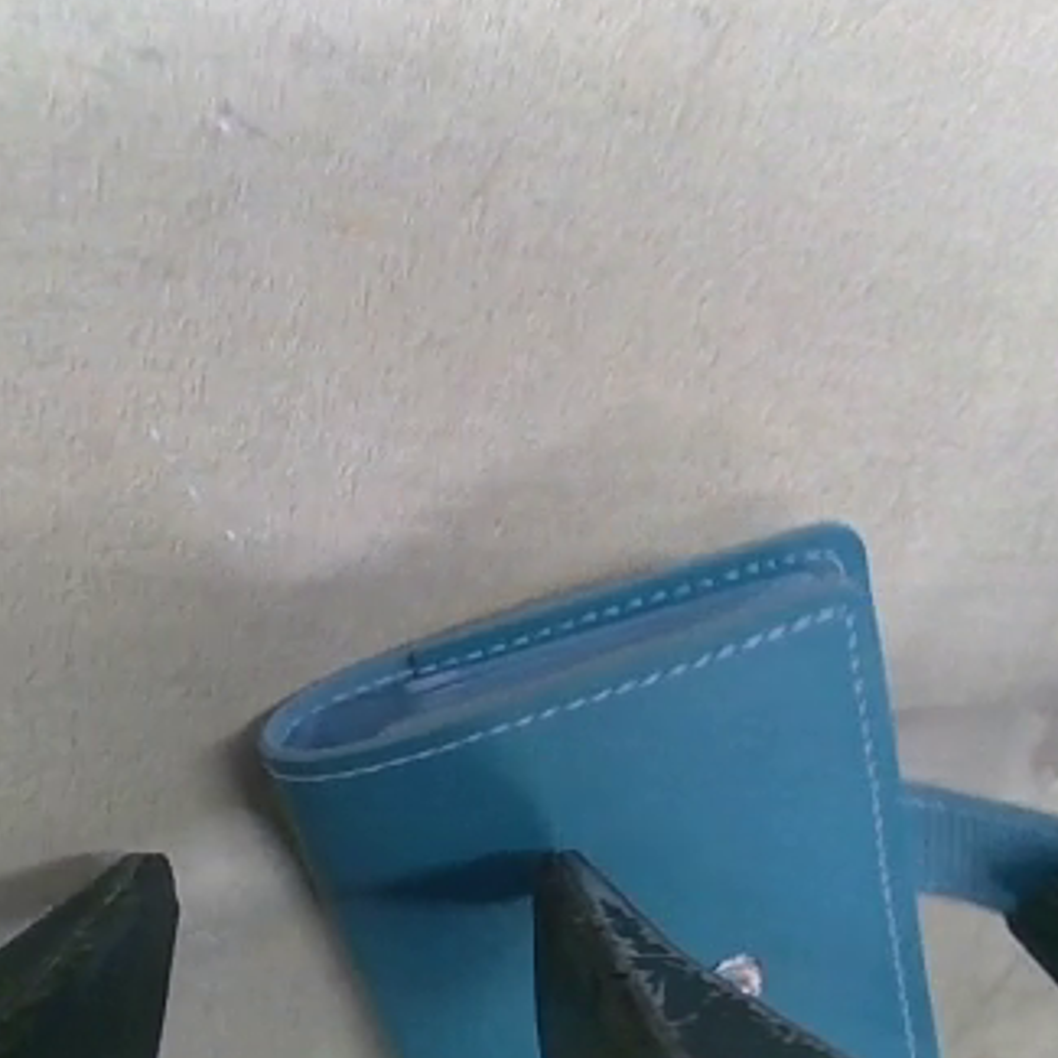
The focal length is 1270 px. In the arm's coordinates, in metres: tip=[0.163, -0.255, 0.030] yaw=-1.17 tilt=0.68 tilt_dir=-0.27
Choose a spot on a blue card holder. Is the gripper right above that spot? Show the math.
Blue card holder: at (682, 724)
Going straight down, the gripper lands at: (339, 870)
Gap right in the picture ≈ 0.038 m
Gap up in the picture ≈ 0.016 m
Picture right, in the arm's axes = (cos(yaw), sin(yaw)) = (cos(-1.17), sin(-1.17)) = (0.390, -0.921)
Picture up, in the arm's axes = (-sin(yaw), cos(yaw)) = (0.921, 0.390)
Move = gap right × picture right + gap up × picture up = 0.038 × (0.390, -0.921) + 0.016 × (0.921, 0.390) = (0.030, -0.029) m
Target = tip + move = (0.163, -0.255) + (0.030, -0.029) = (0.193, -0.284) m
Distance to move = √(0.030² + (-0.029)²) = 0.042 m
Lined up (within 0.02 m)? 0.042 ≥ 0.02, so no
